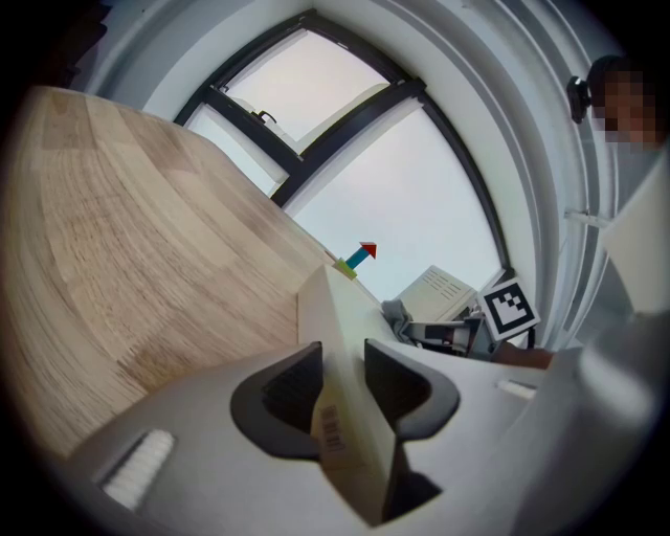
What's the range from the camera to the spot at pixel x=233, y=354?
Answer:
89mm
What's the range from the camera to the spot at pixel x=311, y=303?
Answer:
171mm
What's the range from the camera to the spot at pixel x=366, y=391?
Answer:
96mm
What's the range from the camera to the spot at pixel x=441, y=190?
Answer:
822mm
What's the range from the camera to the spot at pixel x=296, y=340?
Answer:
150mm
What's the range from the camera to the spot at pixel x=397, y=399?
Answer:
70mm
